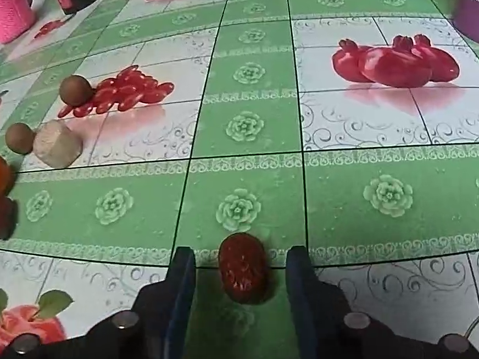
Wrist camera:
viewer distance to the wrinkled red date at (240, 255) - 11.9 centimeters.
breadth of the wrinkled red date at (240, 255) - 1.7 centimeters.
